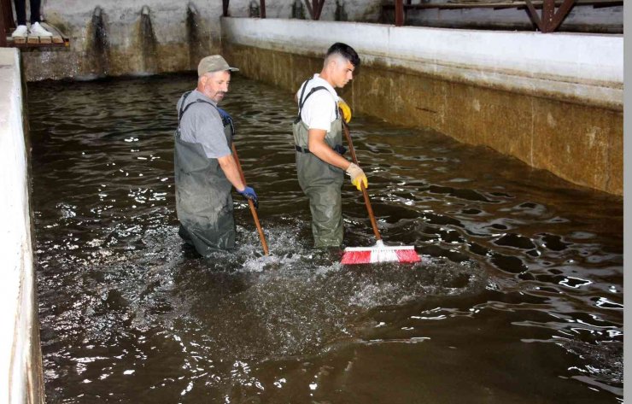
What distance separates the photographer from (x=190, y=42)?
19891 mm

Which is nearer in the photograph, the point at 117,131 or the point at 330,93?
the point at 330,93

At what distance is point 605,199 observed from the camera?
23.5ft

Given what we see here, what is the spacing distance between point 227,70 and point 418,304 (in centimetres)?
246

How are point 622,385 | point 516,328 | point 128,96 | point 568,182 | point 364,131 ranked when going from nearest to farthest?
point 622,385, point 516,328, point 568,182, point 364,131, point 128,96

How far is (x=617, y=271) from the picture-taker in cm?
555

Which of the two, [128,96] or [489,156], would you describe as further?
[128,96]

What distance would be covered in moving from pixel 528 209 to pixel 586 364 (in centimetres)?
308

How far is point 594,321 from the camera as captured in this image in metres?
4.77

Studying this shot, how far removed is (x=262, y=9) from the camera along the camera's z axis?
18062 millimetres

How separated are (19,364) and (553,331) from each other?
3641 mm

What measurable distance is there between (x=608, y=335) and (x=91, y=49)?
17.4 metres

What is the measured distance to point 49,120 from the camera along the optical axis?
42.9 feet

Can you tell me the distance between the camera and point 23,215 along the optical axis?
3512 millimetres

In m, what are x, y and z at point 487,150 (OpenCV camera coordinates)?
(2.42, -0.72, 9.26)

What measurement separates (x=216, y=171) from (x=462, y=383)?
2.75 m

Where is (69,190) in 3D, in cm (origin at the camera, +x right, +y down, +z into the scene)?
(-321, -14, 855)

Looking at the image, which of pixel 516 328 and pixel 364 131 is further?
pixel 364 131

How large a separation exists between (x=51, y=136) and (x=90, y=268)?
256 inches

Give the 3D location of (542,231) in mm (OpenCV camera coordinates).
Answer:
(2244, 296, 6484)

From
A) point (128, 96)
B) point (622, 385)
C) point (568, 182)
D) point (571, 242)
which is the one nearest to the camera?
point (622, 385)

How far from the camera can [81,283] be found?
5688mm

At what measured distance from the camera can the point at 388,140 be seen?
10.5 metres
